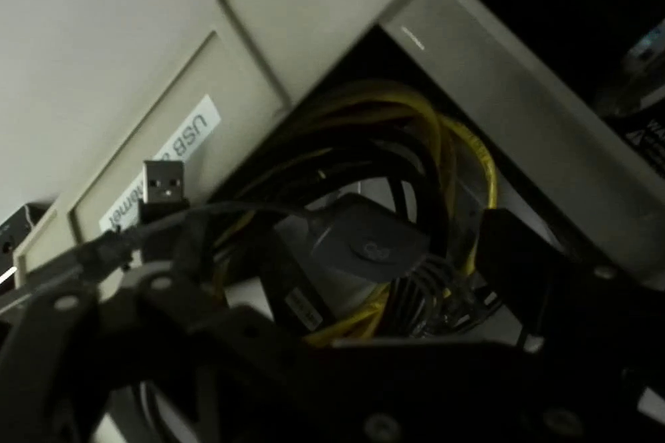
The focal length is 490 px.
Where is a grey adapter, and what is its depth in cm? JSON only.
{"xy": [369, 237], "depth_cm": 20.0}
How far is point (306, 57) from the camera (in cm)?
16.4
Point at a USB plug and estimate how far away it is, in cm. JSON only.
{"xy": [162, 182], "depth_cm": 17.9}
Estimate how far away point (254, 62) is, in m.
0.170
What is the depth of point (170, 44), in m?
0.231
